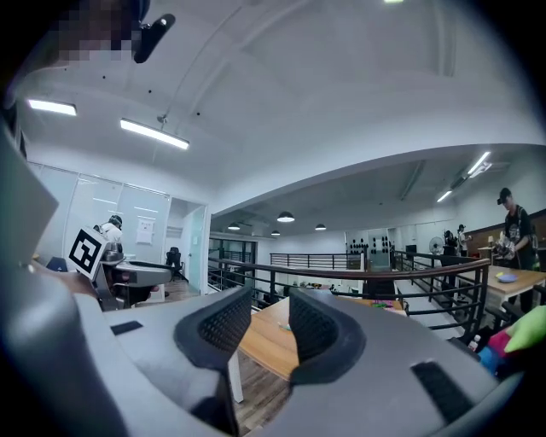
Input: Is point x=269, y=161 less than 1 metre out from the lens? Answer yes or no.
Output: No.
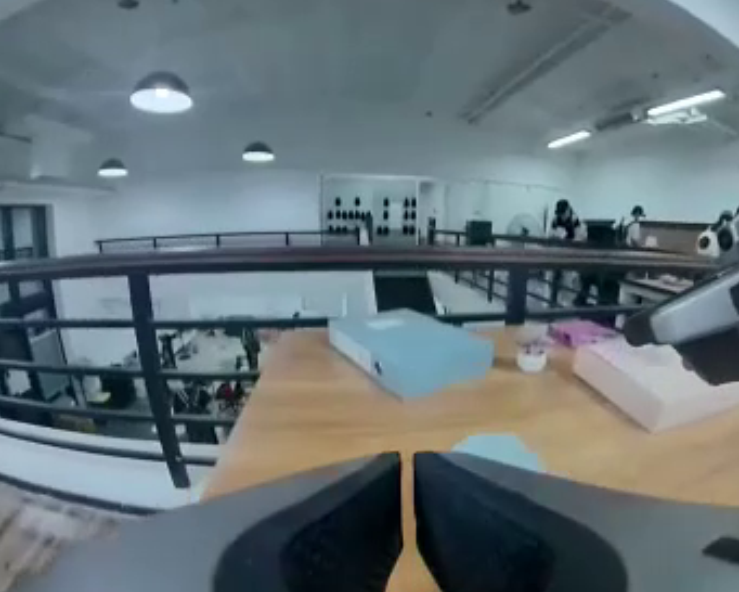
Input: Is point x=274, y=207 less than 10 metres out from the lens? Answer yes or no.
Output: Yes.
